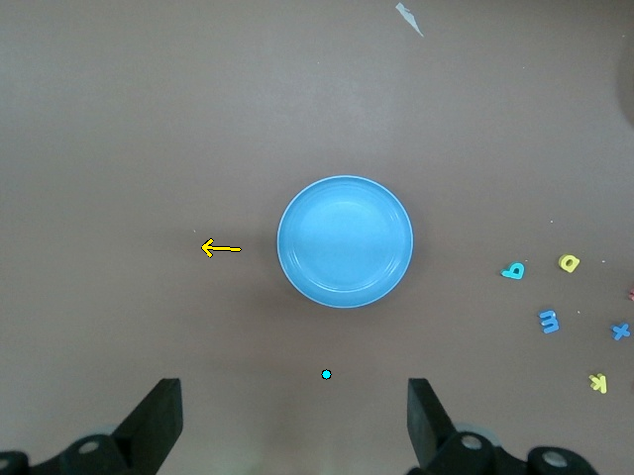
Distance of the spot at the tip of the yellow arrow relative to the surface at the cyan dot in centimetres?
28.1 centimetres
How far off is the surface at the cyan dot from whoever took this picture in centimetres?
62.3 centimetres
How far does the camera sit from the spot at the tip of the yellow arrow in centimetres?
58.1 centimetres
